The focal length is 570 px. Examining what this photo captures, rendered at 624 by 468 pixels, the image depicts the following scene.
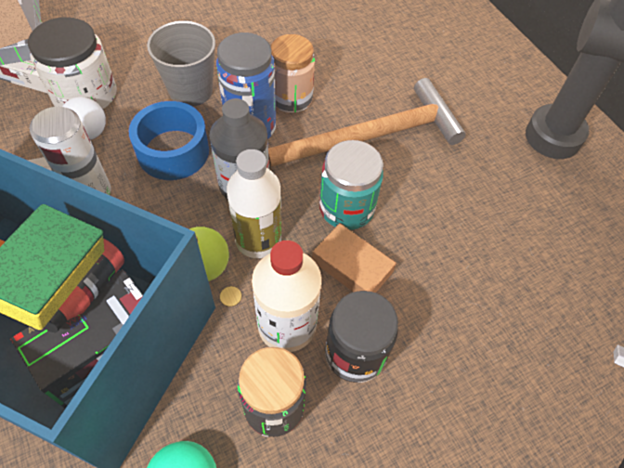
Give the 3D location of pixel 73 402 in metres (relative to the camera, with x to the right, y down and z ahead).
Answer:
(-0.180, 0.128, 0.433)

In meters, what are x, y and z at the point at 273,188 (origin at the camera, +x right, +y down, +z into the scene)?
(-0.041, -0.049, 0.607)

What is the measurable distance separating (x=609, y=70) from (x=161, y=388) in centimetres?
63.0

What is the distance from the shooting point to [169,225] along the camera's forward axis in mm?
518

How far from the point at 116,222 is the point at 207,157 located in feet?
0.774

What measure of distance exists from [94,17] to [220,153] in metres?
0.431

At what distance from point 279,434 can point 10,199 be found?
39.5cm

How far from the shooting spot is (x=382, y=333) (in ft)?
1.791

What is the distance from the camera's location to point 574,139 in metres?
0.768

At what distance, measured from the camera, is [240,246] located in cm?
68.5

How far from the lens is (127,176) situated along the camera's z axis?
0.752m

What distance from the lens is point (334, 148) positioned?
66.4 cm

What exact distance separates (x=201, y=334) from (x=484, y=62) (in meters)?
0.608

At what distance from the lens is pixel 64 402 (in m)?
0.578

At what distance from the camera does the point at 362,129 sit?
77.8 cm

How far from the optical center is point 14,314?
497mm

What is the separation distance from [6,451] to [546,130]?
2.468 feet

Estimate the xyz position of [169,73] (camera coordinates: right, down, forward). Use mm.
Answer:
(-189, -213, 756)
